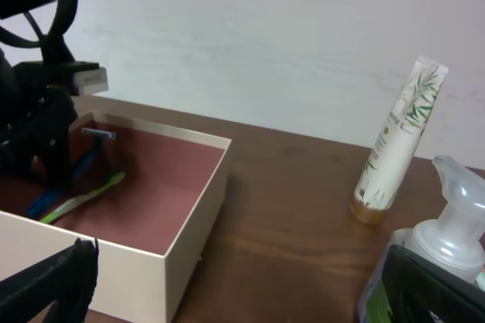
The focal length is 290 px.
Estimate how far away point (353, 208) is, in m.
0.389
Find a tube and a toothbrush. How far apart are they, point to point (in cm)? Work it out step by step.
Tube: at (386, 166), depth ≈ 33.5 cm
Toothbrush: at (76, 201), depth ≈ 34.4 cm
Gap in the image plane ≈ 36.6 cm
Depth gap = 34.4 - 33.5 = 0.9 cm
Total distance = sqrt(gap in the image plane^2 + depth gap^2) = sqrt(36.6^2 + 0.9^2) = 36.6 cm
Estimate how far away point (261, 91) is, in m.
0.575
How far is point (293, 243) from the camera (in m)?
0.337
